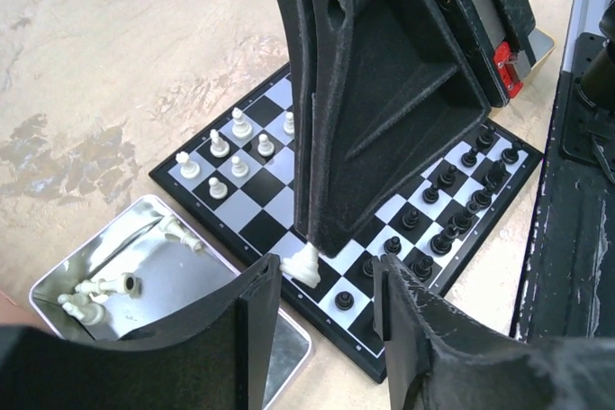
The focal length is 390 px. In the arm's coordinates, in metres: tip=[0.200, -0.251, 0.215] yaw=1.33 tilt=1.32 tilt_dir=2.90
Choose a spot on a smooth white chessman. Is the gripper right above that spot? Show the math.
Smooth white chessman: pixel (301, 265)
Spot straight below the gripper: (333, 262)
Error right in the image ≈ -0.012 m
Error up in the image ≈ -0.002 m
Image right, in the arm's axes = (cos(yaw), sin(yaw)) = (cos(1.33), sin(1.33)) = (0.238, 0.971)
Image up, in the arm's axes = (-sin(yaw), cos(yaw)) = (-0.971, 0.238)
Move = error right * image right + error up * image up = -0.012 * (0.238, 0.971) + (-0.002) * (-0.971, 0.238) = (-0.001, -0.012) m
New position = tip + move = (0.200, -0.251) + (-0.001, -0.012) = (0.199, -0.263) m
Distance to move = sqrt((-0.001)^2 + (-0.012)^2) = 0.012 m
Lined up (within 0.02 m)? 0.012 < 0.02, so yes
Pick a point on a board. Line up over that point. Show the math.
Board: pixel (248, 218)
Spot straight below the gripper: (333, 262)
Error right in the image ≈ -0.083 m
Error up in the image ≈ 0.101 m
Image right, in the arm's axes = (cos(yaw), sin(yaw)) = (cos(1.33), sin(1.33)) = (0.238, 0.971)
Image up, in the arm's axes = (-sin(yaw), cos(yaw)) = (-0.971, 0.238)
Move = error right * image right + error up * image up = -0.083 * (0.238, 0.971) + 0.101 * (-0.971, 0.238) = (-0.118, -0.057) m
New position = tip + move = (0.200, -0.251) + (-0.118, -0.057) = (0.082, -0.308) m
Distance to move = sqrt((-0.118)^2 + (-0.057)^2) = 0.131 m
Lined up already (within 0.02 m)? 0.131 >= 0.02, so no
